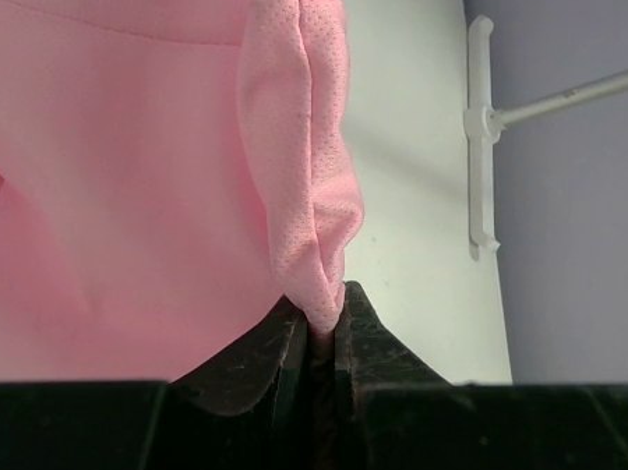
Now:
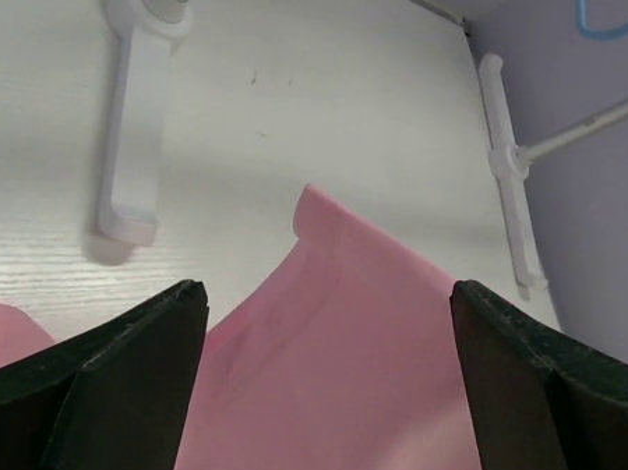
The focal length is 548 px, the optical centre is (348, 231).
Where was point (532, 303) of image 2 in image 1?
[480, 263]
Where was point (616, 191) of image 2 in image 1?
[578, 172]
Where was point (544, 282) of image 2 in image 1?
[496, 244]
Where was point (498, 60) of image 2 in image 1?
[490, 24]
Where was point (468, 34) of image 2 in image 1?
out of view
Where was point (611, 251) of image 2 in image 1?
[564, 230]
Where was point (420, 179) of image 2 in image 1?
[396, 112]
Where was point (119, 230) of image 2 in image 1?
hidden
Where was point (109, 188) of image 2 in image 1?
out of view
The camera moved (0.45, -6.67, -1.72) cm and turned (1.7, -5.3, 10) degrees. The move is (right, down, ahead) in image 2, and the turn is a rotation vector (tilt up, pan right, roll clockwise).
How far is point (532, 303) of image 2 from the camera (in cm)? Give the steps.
Match in image 1: (480, 263)
Lens distortion: small
Corrected for the turn = (480, 263) rotated by (-1.7, 5.3, -10) degrees = (540, 252)
Disparity in y = 252 - 303 = -51 px
Pixels from centre = 252 - 231 = 21 px
Depth = (focal length * move down - pixels from centre * move ahead) / disparity = (548 * (-6.67) - 21 * (-1.72)) / (-51) = (-3655.16 - (-36.12)) / (-51) = -3619.04 / (-51) = 71.0 cm
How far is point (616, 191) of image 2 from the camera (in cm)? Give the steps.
Match in image 1: (578, 172)
Lens distortion: small
Corrected for the turn = (578, 172) rotated by (-1.7, 5.3, -10) degrees = (626, 141)
Disparity in y = 141 - 191 = -50 px
Pixels from centre = 141 - 231 = -90 px
Depth = (focal length * move down - pixels from centre * move ahead) / disparity = (548 * (-6.67) - (-90) * (-1.72)) / (-50) = (-3655.16 - 154.8) / (-50) = -3809.96 / (-50) = 76.2 cm
